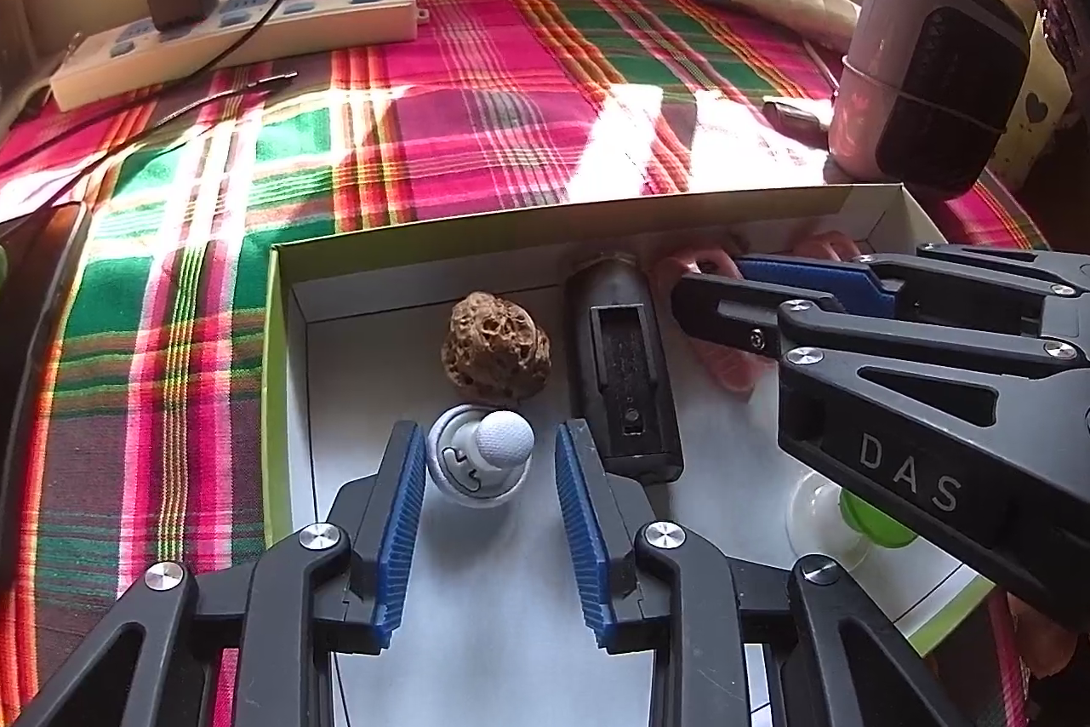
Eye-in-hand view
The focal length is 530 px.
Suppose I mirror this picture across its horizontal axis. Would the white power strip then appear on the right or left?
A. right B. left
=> B. left
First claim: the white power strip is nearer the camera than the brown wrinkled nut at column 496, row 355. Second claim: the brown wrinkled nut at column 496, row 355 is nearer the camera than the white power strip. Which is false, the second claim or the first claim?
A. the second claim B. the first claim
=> B. the first claim
